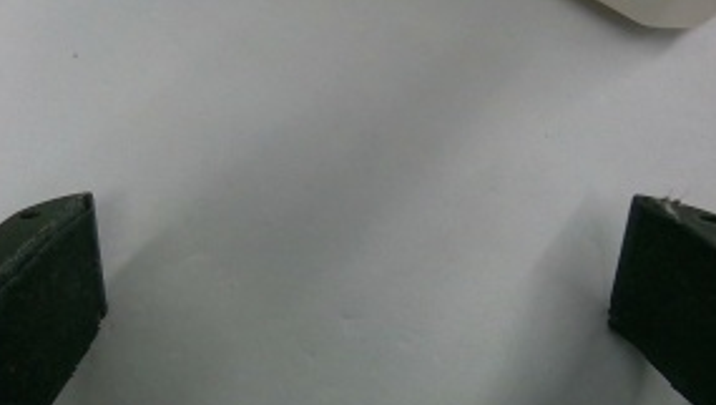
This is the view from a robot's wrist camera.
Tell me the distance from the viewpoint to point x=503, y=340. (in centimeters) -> 10.1 cm
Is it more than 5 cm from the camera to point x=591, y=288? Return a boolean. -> true
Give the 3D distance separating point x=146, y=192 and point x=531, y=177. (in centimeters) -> 7.8 cm
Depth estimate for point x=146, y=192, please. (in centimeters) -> 10.6 cm
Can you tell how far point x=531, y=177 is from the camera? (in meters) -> 0.114 m
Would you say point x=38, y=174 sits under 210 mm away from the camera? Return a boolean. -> true
